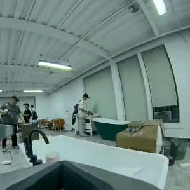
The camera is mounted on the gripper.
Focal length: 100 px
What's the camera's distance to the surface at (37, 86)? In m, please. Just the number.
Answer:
5.06
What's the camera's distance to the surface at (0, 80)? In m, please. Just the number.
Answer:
3.43
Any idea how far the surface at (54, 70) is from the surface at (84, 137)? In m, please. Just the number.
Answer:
3.18
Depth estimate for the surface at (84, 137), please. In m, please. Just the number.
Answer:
3.53
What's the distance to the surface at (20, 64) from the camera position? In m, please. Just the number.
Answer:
2.99
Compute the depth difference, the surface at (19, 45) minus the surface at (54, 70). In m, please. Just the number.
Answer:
-2.00
